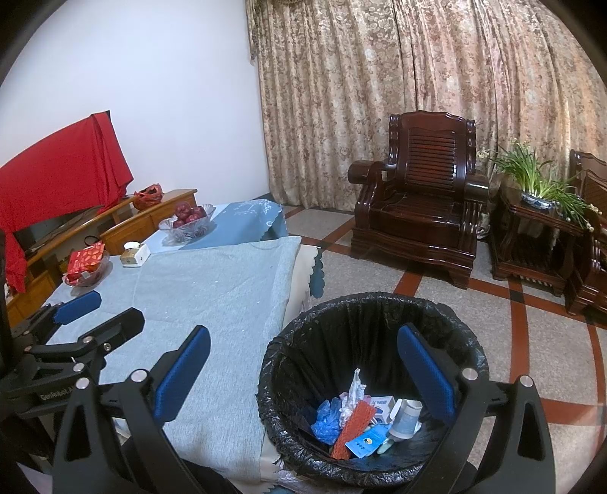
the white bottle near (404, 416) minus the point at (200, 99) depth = -1.4 meters.
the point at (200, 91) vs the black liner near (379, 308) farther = The point at (200, 91).
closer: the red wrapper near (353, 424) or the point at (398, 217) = The red wrapper near (353, 424).
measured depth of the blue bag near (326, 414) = 0.4 meters.
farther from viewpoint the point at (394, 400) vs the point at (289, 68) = The point at (289, 68).
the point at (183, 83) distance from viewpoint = 1.5 meters.
